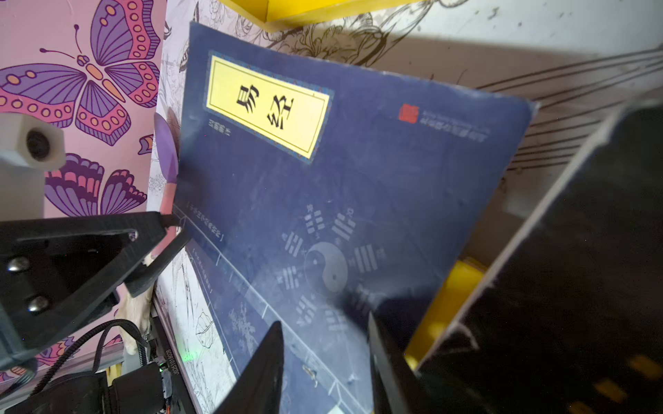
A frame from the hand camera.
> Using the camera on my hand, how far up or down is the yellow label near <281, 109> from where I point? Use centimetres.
up 7.2 cm
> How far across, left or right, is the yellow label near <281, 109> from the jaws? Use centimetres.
left 2.2 cm
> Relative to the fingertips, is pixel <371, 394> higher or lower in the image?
lower
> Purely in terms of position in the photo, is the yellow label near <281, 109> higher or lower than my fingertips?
higher
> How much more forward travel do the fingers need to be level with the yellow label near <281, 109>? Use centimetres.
7.3 cm
